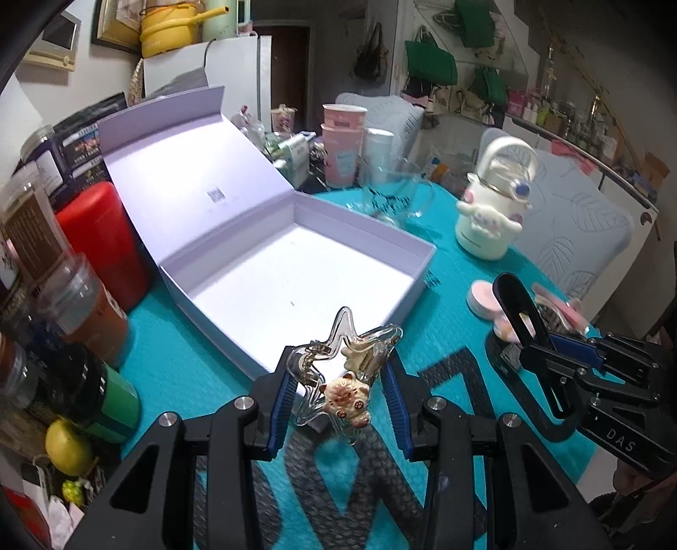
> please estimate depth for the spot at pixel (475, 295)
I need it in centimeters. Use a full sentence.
From the lens, the spot at pixel (475, 295) is about 28.0 centimeters away.
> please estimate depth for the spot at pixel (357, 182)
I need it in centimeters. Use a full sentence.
From the lens, the spot at pixel (357, 182) is about 55.0 centimeters away.
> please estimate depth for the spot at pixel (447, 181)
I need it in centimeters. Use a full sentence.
From the lens, the spot at pixel (447, 181) is about 185.2 centimeters away.
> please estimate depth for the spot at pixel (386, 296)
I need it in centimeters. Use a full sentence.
From the lens, the spot at pixel (386, 296) is about 29.8 centimeters away.
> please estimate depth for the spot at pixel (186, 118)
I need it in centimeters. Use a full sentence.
From the lens, the spot at pixel (186, 118) is about 30.6 centimeters away.
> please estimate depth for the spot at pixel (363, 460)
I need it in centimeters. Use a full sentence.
From the lens, the spot at pixel (363, 460) is about 17.1 centimeters away.
